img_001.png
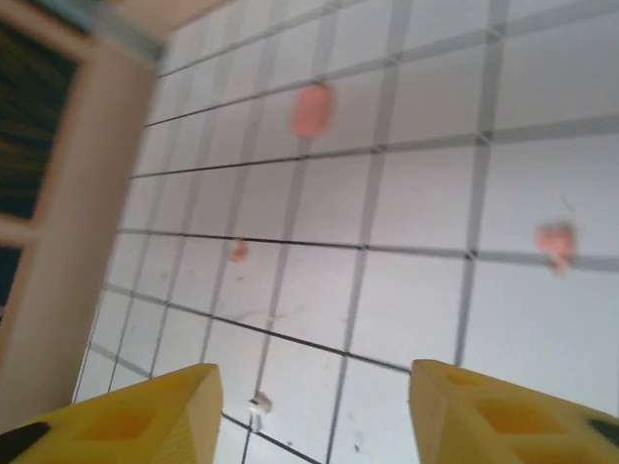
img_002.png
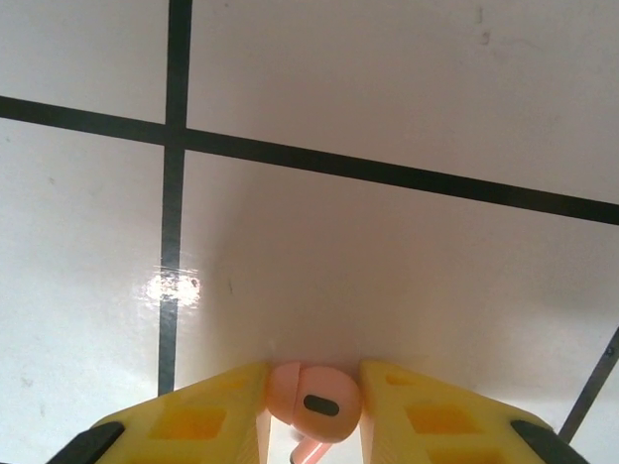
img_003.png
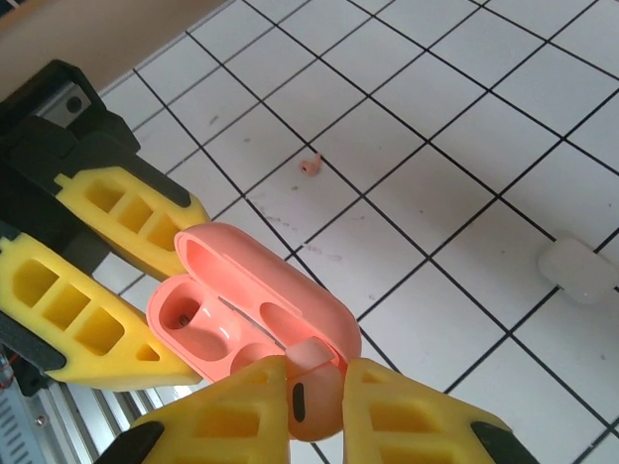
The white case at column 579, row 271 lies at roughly 35.0 centimeters from the camera.
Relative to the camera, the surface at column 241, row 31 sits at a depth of 58.4 centimeters.
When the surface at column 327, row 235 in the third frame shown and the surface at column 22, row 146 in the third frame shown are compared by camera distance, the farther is the surface at column 327, row 235 in the third frame shown.
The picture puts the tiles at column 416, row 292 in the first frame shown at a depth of 33.2 centimeters.
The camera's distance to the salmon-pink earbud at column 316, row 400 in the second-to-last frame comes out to 8.5 centimeters.
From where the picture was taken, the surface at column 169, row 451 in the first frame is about 6.2 centimeters away.
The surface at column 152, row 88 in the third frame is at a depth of 57.0 centimeters.
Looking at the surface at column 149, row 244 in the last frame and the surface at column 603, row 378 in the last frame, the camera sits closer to the surface at column 149, row 244 in the last frame.
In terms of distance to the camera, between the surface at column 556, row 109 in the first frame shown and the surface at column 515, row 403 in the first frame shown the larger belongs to the surface at column 556, row 109 in the first frame shown.
